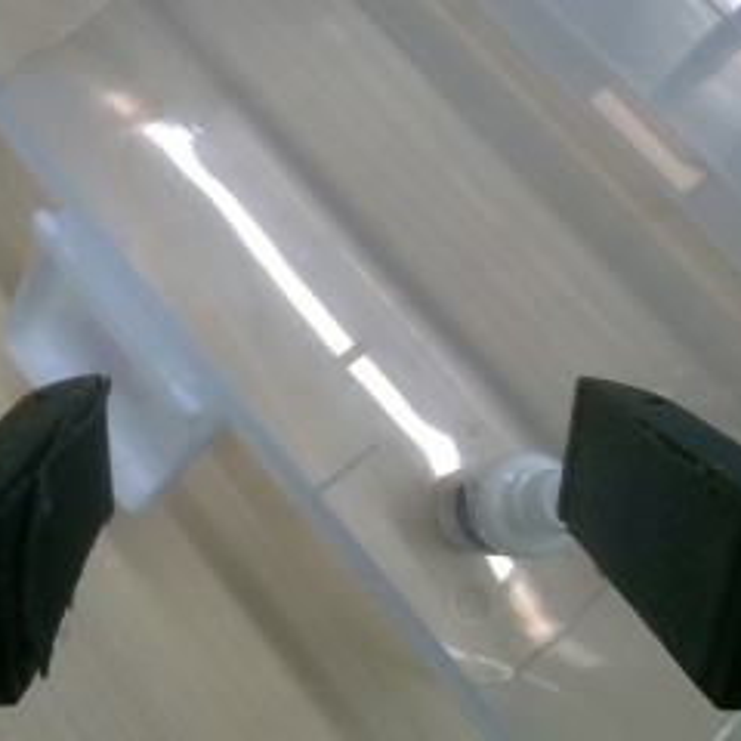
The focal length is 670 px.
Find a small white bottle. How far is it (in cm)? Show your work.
Pixel: (498, 498)
Opposite edges: (506, 458), (506, 554)
Apparent size = 554 - 458 = 96 px
True size ≈ 2.8 cm
Distance = focal length · true size / apparent size = 670 · 2.8 / 96 = 19.5 cm
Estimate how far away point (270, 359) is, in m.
0.255
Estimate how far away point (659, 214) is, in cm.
27.6
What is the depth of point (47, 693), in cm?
22.5
